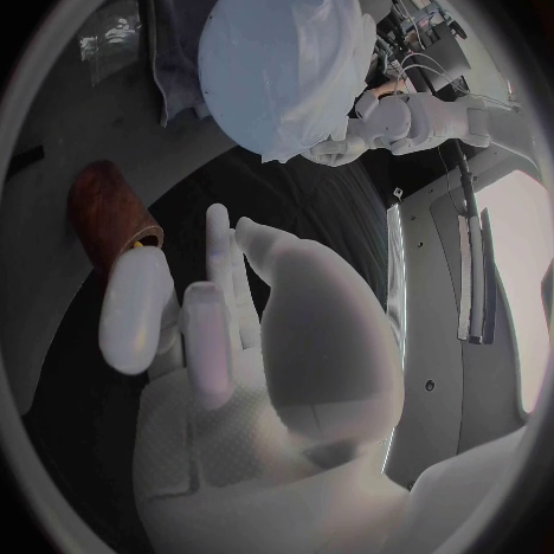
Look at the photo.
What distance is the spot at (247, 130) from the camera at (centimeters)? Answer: 12.8 cm.
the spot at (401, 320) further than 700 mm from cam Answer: Yes.
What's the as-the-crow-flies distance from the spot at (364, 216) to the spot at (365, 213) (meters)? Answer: 0.071 m.
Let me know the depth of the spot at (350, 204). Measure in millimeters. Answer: 1442 mm.
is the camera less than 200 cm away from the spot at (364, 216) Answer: Yes.
